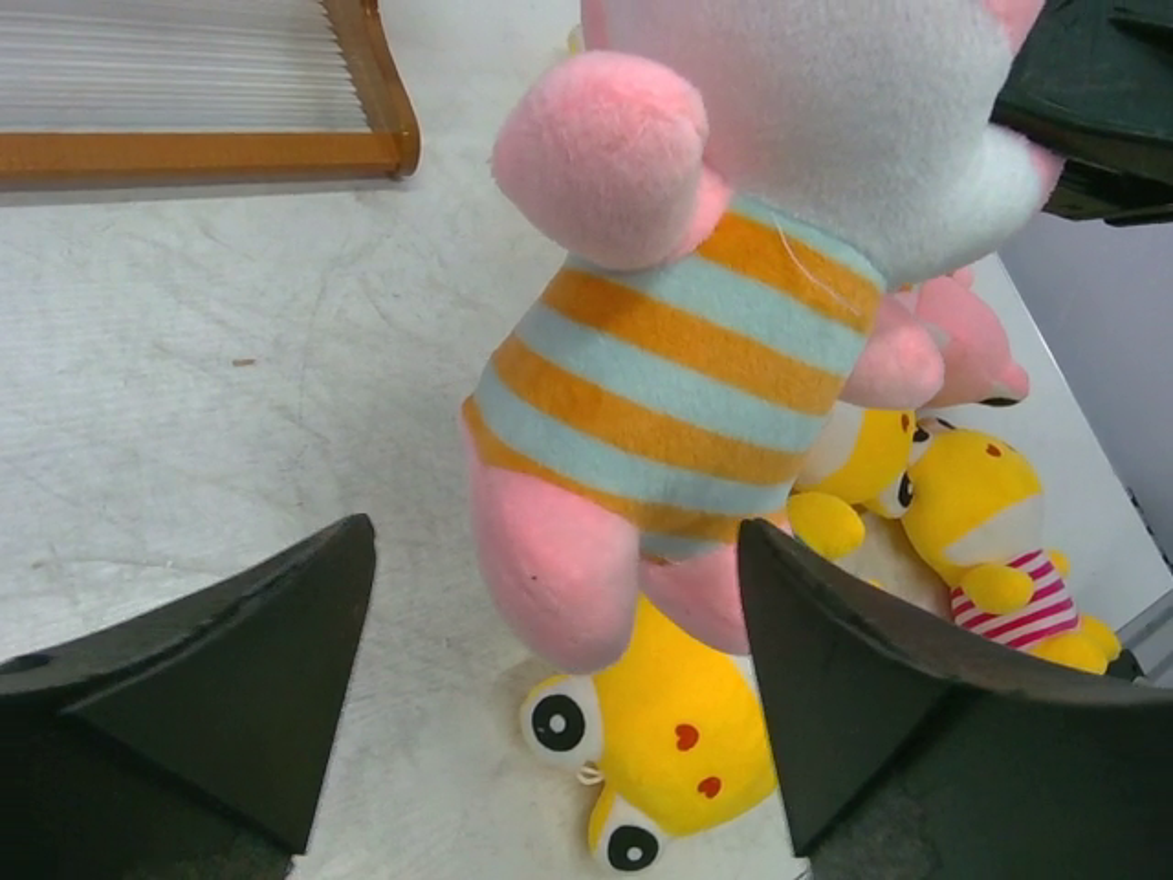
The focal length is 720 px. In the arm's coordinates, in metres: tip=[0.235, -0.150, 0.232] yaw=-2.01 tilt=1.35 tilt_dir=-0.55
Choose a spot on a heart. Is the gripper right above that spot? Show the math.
Heart: pixel (686, 734)
Spot straight below the gripper: (558, 531)
Offset right in the image: about 0.121 m
Offset up in the image: about -0.028 m
Image right, in the arm's axes = (cos(yaw), sin(yaw)) = (cos(-2.01), sin(-2.01)) = (-0.425, -0.905)
Image up, in the arm's axes = (-sin(yaw), cos(yaw)) = (0.905, -0.425)
Move = offset right * image right + offset up * image up = 0.121 * (-0.425, -0.905) + (-0.028) * (0.905, -0.425) = (-0.077, -0.098) m
New position = tip + move = (0.235, -0.150) + (-0.077, -0.098) = (0.158, -0.248) m
Length of the move = sqrt((-0.077)^2 + (-0.098)^2) = 0.125 m
Lined up (within 0.02 m)? 0.125 >= 0.02, so no
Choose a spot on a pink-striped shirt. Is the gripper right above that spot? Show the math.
Pink-striped shirt: pixel (1049, 615)
Spot straight below the gripper: (558, 531)
Offset right in the image: about 0.398 m
Offset up in the image: about 0.052 m, after correcting for the viewing angle (in raw pixels, the point is below the landing spot)
Image right, in the arm's axes = (cos(yaw), sin(yaw)) = (cos(-2.01), sin(-2.01)) = (-0.425, -0.905)
Image up, in the arm's axes = (-sin(yaw), cos(yaw)) = (0.905, -0.425)
Move = offset right * image right + offset up * image up = 0.398 * (-0.425, -0.905) + 0.052 * (0.905, -0.425) = (-0.122, -0.382) m
New position = tip + move = (0.235, -0.150) + (-0.122, -0.382) = (0.113, -0.532) m
Length of the move = sqrt((-0.122)^2 + (-0.382)^2) = 0.401 m
Lined up (within 0.02 m)? 0.401 >= 0.02, so no
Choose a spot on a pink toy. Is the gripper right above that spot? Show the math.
Pink toy: pixel (759, 165)
Spot straight below the gripper: (558, 531)
Offset right in the image: about 0.010 m
Offset up in the image: about 0.051 m
Image right, in the arm's axes = (cos(yaw), sin(yaw)) = (cos(-2.01), sin(-2.01)) = (-0.425, -0.905)
Image up, in the arm's axes = (-sin(yaw), cos(yaw)) = (0.905, -0.425)
Move = offset right * image right + offset up * image up = 0.010 * (-0.425, -0.905) + 0.051 * (0.905, -0.425) = (0.042, -0.031) m
New position = tip + move = (0.235, -0.150) + (0.042, -0.031) = (0.277, -0.181) m
Length of the move = sqrt(0.042^2 + (-0.031)^2) = 0.052 m
Lined up (within 0.02 m)? 0.052 >= 0.02, so no
